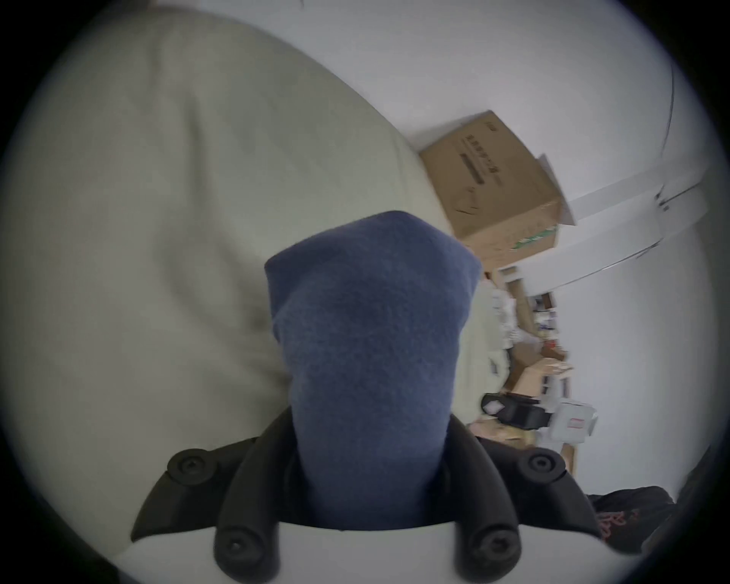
What's the depth of point x=484, y=284 in this frame? Use centimeters. Roughly is fine.
78 cm
Relative to the camera, is point x=246, y=131 nearer than point x=522, y=218? Answer yes or no.
yes
Depth of point x=219, y=419 from the viewer? Use centimeters. Roughly is fine.
11 cm
What's the distance from my viewpoint to point x=192, y=313? Use centimeters. Roughly is fine.
12 cm
Distance of point x=224, y=259 from the lens? Use centimeters. Roughly is fine.
15 cm
How far does point x=520, y=321 lie from the point of view of this shot? Use centimeters. Roughly is fine.
146 cm
